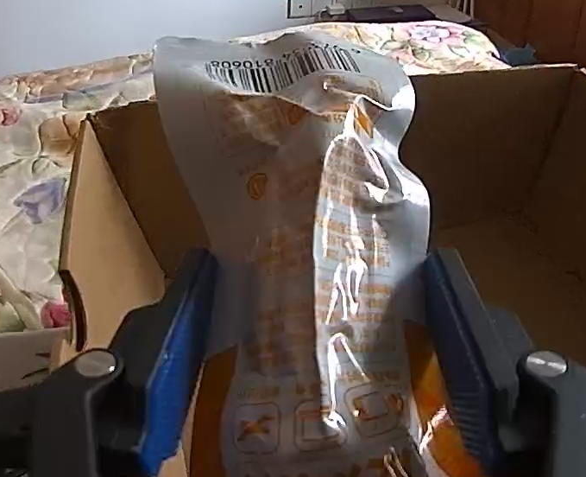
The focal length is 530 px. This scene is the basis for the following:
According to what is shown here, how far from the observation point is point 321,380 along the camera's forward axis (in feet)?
0.302

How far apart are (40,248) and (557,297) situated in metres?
0.643

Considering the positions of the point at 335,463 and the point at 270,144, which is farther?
the point at 270,144

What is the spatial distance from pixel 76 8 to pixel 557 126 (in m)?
1.773

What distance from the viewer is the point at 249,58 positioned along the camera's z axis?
125 millimetres

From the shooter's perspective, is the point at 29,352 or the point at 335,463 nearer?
the point at 335,463

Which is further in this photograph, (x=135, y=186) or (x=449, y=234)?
(x=449, y=234)

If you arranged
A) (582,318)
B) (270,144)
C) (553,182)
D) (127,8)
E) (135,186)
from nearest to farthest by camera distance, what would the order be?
(270,144)
(135,186)
(582,318)
(553,182)
(127,8)

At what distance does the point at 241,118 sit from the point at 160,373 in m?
0.059

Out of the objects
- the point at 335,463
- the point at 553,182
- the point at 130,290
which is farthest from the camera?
the point at 553,182

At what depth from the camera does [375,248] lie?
109mm

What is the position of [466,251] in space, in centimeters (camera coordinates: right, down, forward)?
(11.9, 1.2, 35.4)

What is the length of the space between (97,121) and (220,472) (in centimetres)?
20.4

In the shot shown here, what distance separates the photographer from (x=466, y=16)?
1.927 meters

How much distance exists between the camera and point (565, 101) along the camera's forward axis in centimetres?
31.3

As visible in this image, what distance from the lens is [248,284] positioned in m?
0.107

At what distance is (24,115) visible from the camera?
3.038 feet

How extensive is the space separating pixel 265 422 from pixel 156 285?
22.2cm

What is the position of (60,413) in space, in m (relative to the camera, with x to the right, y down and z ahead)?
(-0.034, 0.028, 0.072)

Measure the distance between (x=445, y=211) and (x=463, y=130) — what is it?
0.216ft

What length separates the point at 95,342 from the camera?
0.185m

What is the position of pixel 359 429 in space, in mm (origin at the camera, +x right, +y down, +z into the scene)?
(12, 36, 93)

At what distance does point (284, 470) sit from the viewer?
9.1 centimetres
